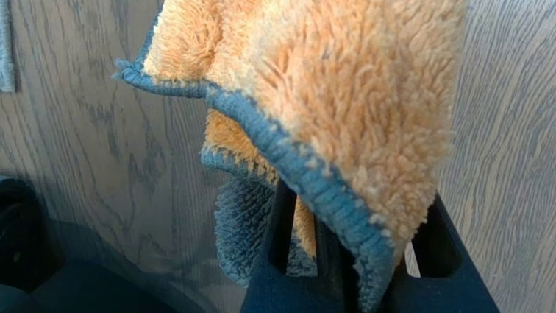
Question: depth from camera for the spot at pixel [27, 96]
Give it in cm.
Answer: 47.5

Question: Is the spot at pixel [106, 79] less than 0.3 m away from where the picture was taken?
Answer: Nope.

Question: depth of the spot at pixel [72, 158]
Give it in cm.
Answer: 50.1

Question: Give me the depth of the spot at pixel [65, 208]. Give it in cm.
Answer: 52.9

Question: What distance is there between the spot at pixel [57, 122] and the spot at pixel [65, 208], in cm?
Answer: 10.1

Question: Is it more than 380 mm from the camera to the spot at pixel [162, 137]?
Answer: Yep.

